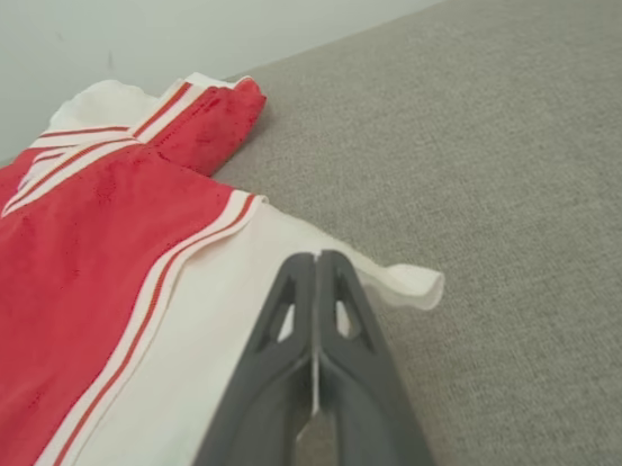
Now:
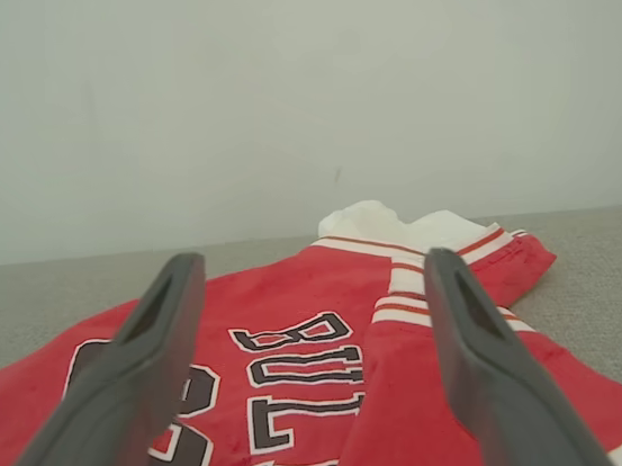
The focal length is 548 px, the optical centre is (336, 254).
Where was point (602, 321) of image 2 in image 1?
[306, 157]
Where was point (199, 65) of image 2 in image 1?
out of view
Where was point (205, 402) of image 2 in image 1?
out of view
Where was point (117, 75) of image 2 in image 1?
out of view
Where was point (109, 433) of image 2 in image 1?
on the gripper
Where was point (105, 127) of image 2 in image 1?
out of view
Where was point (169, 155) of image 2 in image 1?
out of view
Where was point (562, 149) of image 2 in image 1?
out of view
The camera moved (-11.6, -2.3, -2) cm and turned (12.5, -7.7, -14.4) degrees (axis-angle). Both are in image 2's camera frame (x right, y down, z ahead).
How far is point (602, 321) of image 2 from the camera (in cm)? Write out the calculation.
In image 1: (306, 157)
Lens distortion: small
Corrected for the turn = (306, 157) rotated by (-12.5, 7.7, 14.4) degrees = (389, 281)
Disparity in x = 389 - 602 = -213 px
Pixels from centre = 389 - 336 = 53 px
Depth = (focal length * move right - pixels from centre * move ahead) / disparity = (548 * (-11.6) - 53 * (-2)) / (-213) = (-6356.8 - (-106)) / (-213) = -6250.8 / (-213) = 29.3 cm
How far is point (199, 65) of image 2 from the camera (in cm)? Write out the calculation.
In image 1: out of view, so can't triangulate
Depth by eye ~ 59.2 cm
